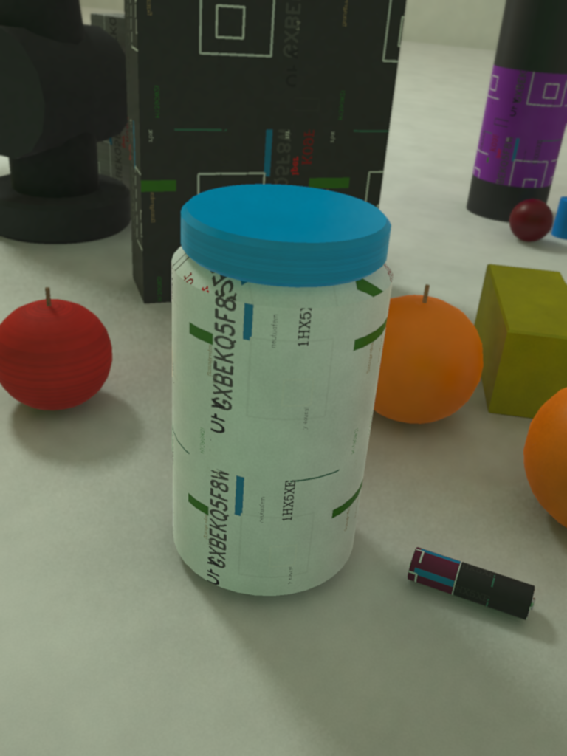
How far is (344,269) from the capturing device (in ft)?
0.773

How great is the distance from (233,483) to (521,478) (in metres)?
0.187

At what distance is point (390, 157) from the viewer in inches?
42.21

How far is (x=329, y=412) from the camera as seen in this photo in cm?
25.8

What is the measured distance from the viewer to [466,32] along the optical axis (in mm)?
3135

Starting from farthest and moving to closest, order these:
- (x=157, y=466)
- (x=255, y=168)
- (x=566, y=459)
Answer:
(x=255, y=168) → (x=157, y=466) → (x=566, y=459)

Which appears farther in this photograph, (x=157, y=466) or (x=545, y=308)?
(x=545, y=308)

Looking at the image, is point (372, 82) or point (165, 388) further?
point (372, 82)

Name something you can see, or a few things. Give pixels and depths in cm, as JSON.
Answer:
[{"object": "block", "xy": [522, 338], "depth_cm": 41.7}, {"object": "jar", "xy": [274, 381], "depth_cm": 24.6}]

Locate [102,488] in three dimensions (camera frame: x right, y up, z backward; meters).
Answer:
(-0.088, -0.054, -0.356)

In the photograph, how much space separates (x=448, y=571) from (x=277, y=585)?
0.236ft

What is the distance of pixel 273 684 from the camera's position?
26.4 centimetres

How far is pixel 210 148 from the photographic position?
1.675ft

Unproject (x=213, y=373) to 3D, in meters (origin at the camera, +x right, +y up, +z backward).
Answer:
(-0.024, 0.002, -0.252)

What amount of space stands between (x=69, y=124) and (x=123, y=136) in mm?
147

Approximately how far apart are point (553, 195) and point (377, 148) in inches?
18.90

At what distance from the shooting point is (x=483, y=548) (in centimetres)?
33.7

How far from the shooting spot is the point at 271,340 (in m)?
0.239
